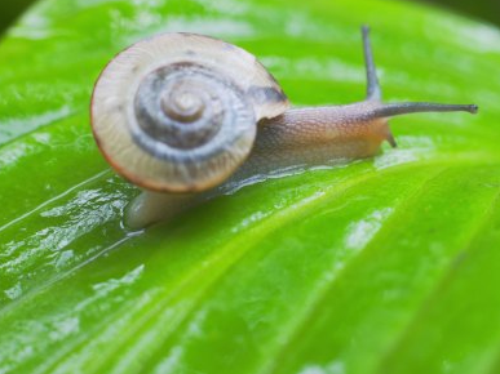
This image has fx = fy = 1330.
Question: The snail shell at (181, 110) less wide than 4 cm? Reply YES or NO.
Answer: YES

